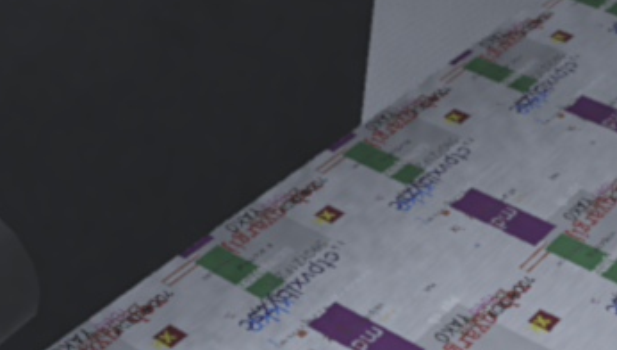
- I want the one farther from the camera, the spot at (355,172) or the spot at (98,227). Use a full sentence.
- Measured from the camera, the farther of the spot at (355,172) and the spot at (98,227) is the spot at (98,227).
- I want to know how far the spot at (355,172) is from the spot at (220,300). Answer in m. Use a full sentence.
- The actual distance between the spot at (355,172) and the spot at (220,300) is close to 0.22m.
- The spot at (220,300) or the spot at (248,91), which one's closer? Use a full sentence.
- Weighing the spot at (248,91) against the spot at (220,300) for camera distance, the nearer is the spot at (220,300).
